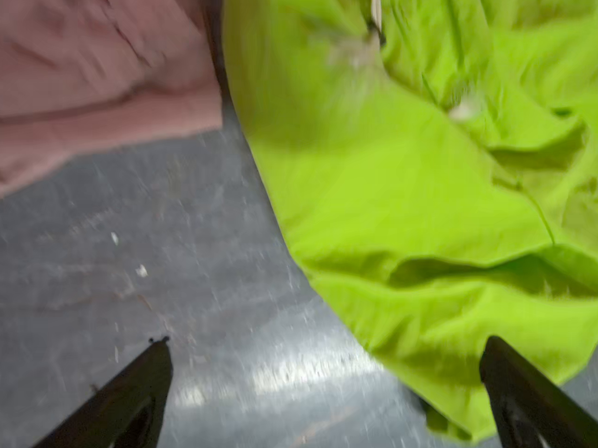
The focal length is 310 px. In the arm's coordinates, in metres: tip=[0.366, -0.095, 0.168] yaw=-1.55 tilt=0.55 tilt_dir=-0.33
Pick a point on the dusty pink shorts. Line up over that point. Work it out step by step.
Dusty pink shorts: pixel (29, 46)
Going straight down, the gripper lands at: (281, 256)
Error right in the picture ≈ -0.142 m
Error up in the picture ≈ 0.123 m
Picture right, in the arm's axes = (cos(yaw), sin(yaw)) = (cos(-1.55), sin(-1.55)) = (0.021, -1.000)
Picture up, in the arm's axes = (-sin(yaw), cos(yaw)) = (1.000, 0.021)
Move = error right × picture right + error up × picture up = -0.142 × (0.021, -1.000) + 0.123 × (1.000, 0.021) = (0.120, 0.145) m
Target = tip + move = (0.366, -0.095) + (0.120, 0.145) = (0.486, 0.050) m
Length of the move = √(0.120² + 0.145²) = 0.188 m
Lined up before moving (within 0.02 m)? 0.188 ≥ 0.02, so no
